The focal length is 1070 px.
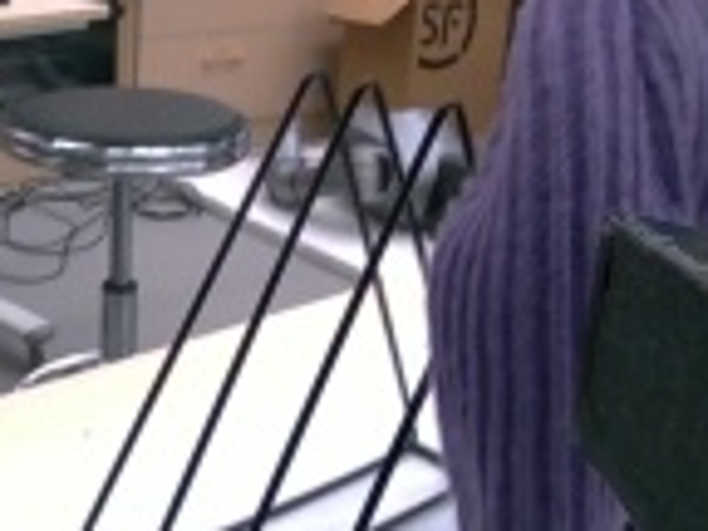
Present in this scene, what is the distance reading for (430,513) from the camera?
43.8 centimetres

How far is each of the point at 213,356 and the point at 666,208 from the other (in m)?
0.371

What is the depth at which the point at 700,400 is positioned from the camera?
9.6 centimetres

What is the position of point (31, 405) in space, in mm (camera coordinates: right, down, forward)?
(-150, 66, 484)

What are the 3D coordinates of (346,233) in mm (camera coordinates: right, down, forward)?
(-26, -76, 2575)

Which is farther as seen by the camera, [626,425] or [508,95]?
[508,95]

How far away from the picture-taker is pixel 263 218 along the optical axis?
2575 mm

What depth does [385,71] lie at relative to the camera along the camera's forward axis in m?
3.146

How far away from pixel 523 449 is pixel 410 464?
0.850 feet

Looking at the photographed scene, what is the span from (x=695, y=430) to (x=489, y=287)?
11.8 centimetres

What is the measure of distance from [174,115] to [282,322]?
75.5 centimetres

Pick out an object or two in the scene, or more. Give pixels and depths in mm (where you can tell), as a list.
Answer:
- black triangular wire rack (277, 449)
- beanie (523, 361): 212 mm

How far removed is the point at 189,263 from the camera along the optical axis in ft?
7.693

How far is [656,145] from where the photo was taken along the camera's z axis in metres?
0.229

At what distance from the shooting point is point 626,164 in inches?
8.48

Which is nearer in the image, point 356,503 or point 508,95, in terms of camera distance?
point 508,95

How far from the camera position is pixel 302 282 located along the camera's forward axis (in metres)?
2.317

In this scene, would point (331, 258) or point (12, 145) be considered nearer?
point (12, 145)
